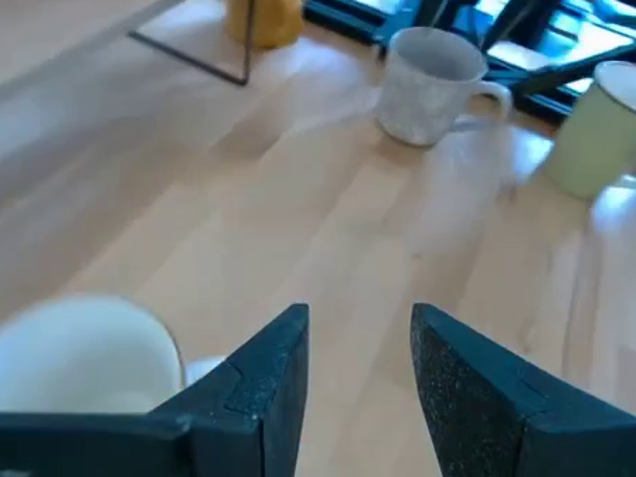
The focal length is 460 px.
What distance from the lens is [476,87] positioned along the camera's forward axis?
477mm

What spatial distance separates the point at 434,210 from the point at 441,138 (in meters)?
0.108

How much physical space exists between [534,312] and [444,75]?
28.5 cm

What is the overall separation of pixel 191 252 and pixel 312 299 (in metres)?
0.112

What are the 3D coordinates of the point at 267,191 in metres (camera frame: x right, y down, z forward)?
(-0.051, -0.046, 0.456)

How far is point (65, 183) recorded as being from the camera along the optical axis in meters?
0.420

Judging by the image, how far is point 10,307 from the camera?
0.340 m

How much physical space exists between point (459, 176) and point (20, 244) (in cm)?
43.8

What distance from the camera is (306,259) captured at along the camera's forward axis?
415 millimetres

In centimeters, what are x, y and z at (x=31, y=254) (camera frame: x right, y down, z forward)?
(-23.4, 1.3, 37.0)

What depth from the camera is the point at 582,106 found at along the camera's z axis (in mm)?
488

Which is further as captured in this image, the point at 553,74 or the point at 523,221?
the point at 553,74

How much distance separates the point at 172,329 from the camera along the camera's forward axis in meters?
0.352

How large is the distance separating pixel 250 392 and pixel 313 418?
11.34 inches

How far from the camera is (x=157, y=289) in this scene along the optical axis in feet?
1.216

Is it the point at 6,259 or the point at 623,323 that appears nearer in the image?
the point at 6,259

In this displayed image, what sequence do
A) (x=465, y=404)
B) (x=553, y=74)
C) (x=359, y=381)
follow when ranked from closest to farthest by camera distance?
(x=465, y=404) → (x=359, y=381) → (x=553, y=74)

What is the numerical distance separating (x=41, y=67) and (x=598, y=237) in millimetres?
537

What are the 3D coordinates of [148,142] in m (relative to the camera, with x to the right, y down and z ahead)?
(-0.175, -0.099, 0.469)

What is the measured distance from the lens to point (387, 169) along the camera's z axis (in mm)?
507

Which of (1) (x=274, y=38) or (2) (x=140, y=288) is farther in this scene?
(1) (x=274, y=38)

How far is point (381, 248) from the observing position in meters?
0.437

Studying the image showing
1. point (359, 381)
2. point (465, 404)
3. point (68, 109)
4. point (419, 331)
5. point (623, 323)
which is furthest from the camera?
point (68, 109)
